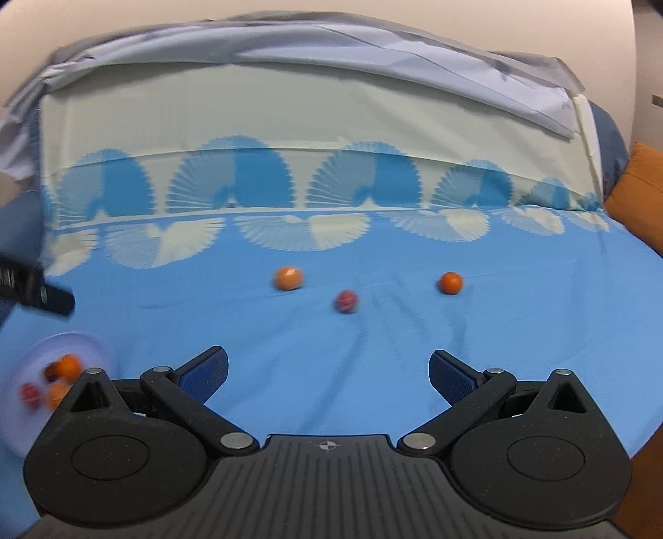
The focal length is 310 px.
Can you tell how far the small red fruit at pixel (x=346, y=302) is from the camera in mm?
414 millimeters
which is deeper the blue sheet at pixel (x=290, y=340) or the surface at (x=469, y=128)
the surface at (x=469, y=128)
Is the larger orange at pixel (x=288, y=278) more distant from the camera than 810 millimeters? Yes or no?
no
Please tell me the depth of the surface at (x=236, y=145) as seen from the camera. Use mm.
579 millimeters
Along the viewing direction, how far away is the smaller orange at pixel (x=450, y=283) in mm?
445 millimeters
